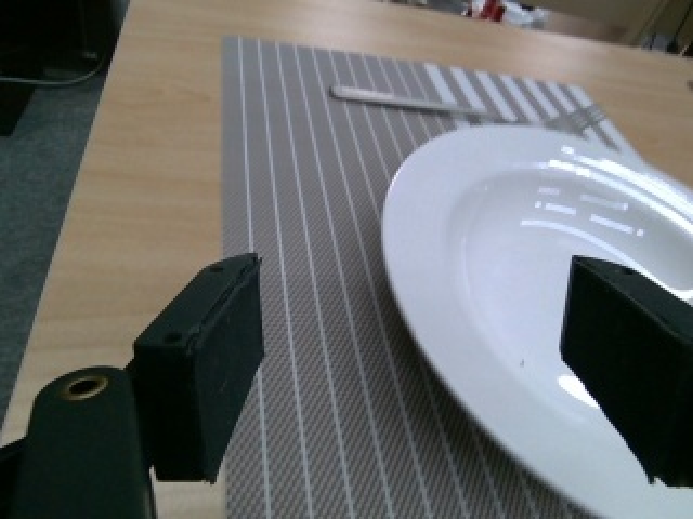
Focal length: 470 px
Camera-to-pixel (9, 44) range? 1373 mm
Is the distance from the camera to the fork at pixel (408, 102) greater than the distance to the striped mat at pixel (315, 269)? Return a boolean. True
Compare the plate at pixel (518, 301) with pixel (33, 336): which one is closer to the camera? Pixel (33, 336)
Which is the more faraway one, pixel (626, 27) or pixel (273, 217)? Pixel (626, 27)
